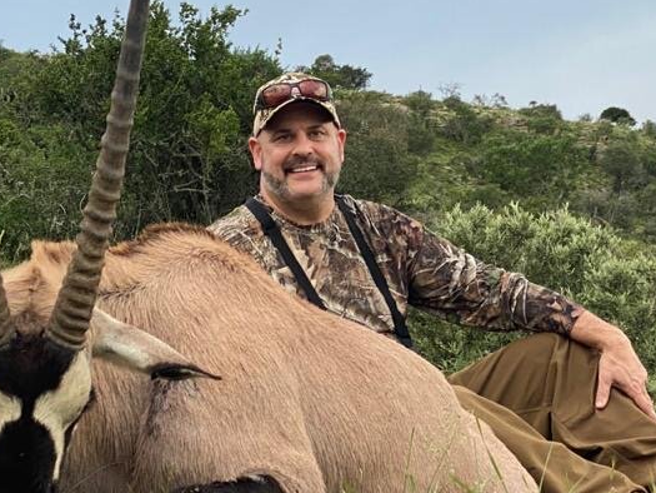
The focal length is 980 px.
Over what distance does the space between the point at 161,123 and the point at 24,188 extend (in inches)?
133

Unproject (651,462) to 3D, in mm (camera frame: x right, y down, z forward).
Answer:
(1667, 1105, 5148)

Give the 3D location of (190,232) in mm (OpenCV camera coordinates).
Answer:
(-644, -69, 4598)

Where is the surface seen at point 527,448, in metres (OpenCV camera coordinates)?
(0.99, 0.99, 4.94)

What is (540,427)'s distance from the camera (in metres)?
5.52

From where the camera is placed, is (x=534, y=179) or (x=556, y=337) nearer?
(x=556, y=337)

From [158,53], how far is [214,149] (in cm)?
276

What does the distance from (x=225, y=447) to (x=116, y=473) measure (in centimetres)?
49

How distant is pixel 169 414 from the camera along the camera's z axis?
146 inches

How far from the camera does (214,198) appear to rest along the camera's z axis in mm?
19531

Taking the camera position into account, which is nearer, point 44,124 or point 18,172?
point 18,172

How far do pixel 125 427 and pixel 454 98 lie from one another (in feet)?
229

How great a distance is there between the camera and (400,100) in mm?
64638

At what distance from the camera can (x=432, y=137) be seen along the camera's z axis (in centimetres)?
5074

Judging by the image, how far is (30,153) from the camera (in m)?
19.2

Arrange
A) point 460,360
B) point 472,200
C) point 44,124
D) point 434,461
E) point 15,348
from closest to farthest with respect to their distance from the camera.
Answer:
point 15,348, point 434,461, point 460,360, point 44,124, point 472,200

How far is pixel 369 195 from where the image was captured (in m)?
27.4

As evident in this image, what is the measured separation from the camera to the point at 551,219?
12.1 meters

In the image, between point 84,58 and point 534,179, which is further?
point 534,179

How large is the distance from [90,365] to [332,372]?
1.11 meters

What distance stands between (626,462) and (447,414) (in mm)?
1276

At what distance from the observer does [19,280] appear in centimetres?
389

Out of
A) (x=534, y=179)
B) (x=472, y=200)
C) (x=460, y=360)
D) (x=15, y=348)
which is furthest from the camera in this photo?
(x=534, y=179)
